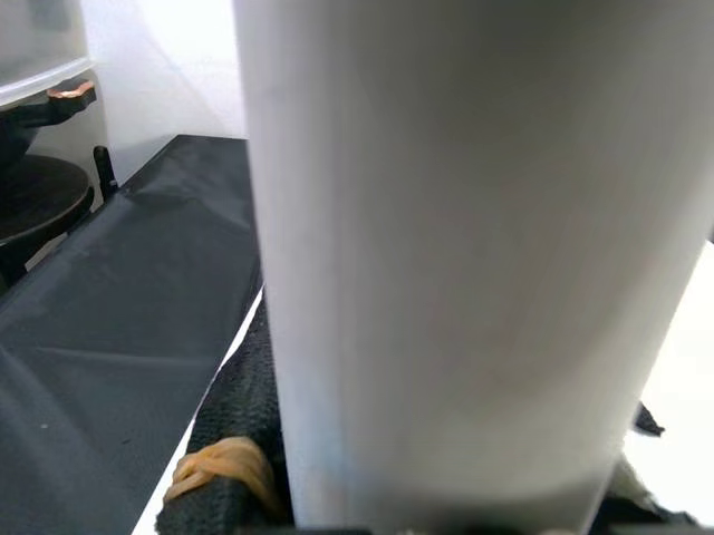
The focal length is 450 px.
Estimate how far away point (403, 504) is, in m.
0.06
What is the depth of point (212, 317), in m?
0.35
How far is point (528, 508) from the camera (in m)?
0.06
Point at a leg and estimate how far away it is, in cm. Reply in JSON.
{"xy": [447, 256], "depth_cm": 4.7}
